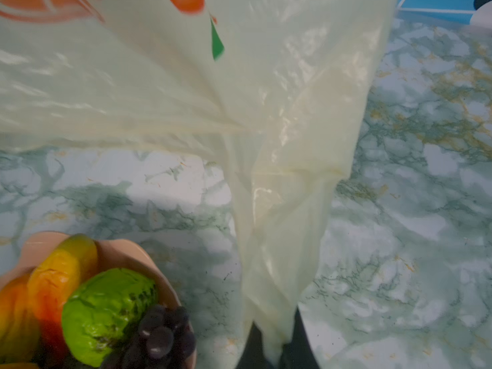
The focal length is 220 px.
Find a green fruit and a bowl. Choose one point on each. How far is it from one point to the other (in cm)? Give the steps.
Green fruit: pixel (103, 309), depth ≈ 17.5 cm
Bowl: pixel (119, 257), depth ≈ 22.5 cm
Offset in the image plane ≈ 2.9 cm
Depth offset = 22.5 - 17.5 = 5.0 cm
Total distance = sqrt(offset in the image plane^2 + depth offset^2) = sqrt(2.9^2 + 5.0^2) = 5.8 cm
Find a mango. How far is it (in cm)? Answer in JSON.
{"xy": [70, 265], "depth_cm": 19.8}
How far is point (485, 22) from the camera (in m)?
0.382
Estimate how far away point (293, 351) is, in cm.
6.2
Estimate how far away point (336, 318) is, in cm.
25.4
